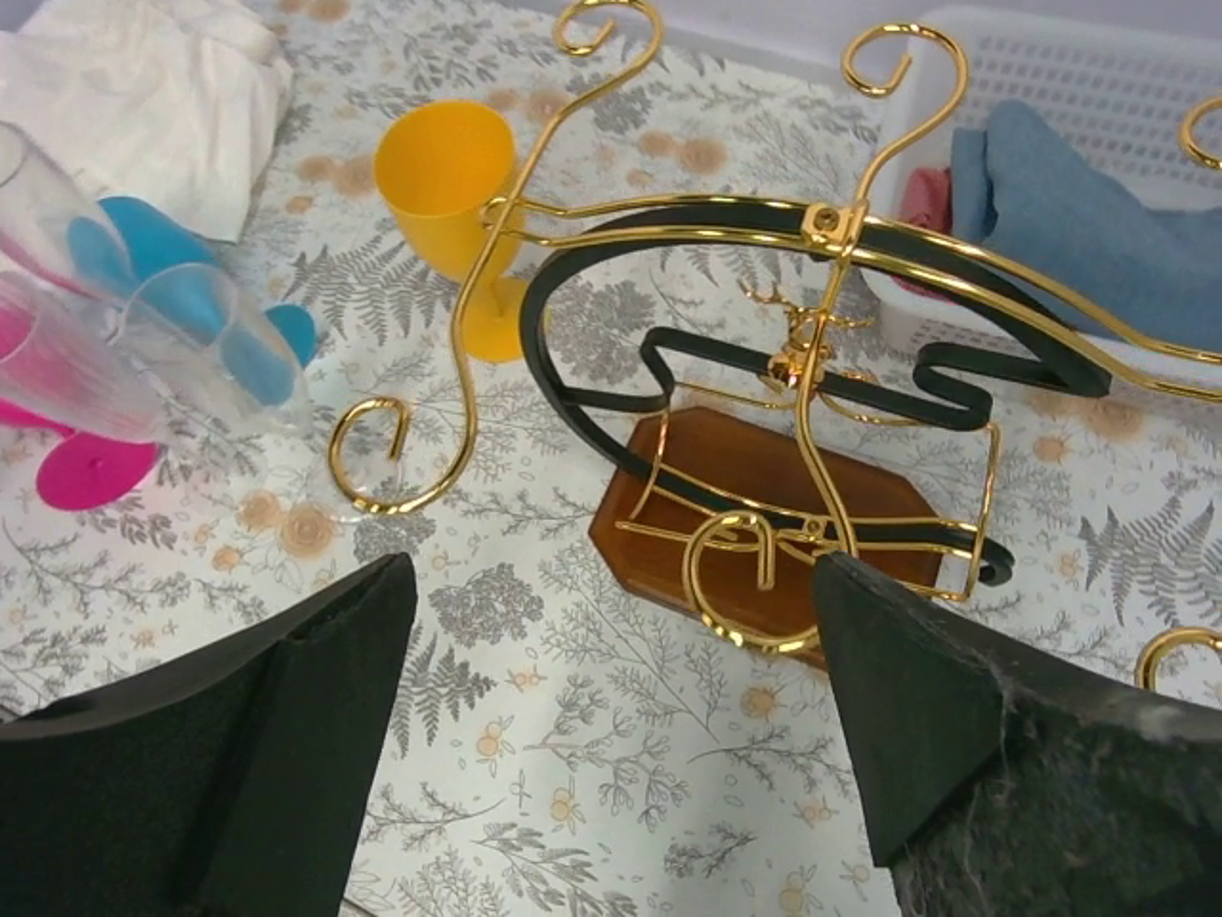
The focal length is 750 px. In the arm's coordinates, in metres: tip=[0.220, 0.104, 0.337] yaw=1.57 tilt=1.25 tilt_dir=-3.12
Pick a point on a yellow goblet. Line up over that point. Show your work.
Yellow goblet: pixel (443, 161)
Spot straight below the gripper: (654, 699)
Error right in the picture ≈ -0.122 m
Error up in the picture ≈ 0.306 m
Picture right, in the arm's axes = (cos(yaw), sin(yaw)) = (cos(1.57), sin(1.57)) = (0.001, 1.000)
Picture up, in the arm's axes = (-sin(yaw), cos(yaw)) = (-1.000, 0.001)
Move = error right × picture right + error up × picture up = -0.122 × (0.001, 1.000) + 0.306 × (-1.000, 0.001) = (-0.306, -0.122) m
Goal = tip + move = (0.220, 0.104) + (-0.306, -0.122) = (-0.086, -0.018) m
Distance to move = √((-0.306)² + (-0.122)²) = 0.329 m
Lined up to begin with (within 0.02 m)? 0.329 ≥ 0.02, so no
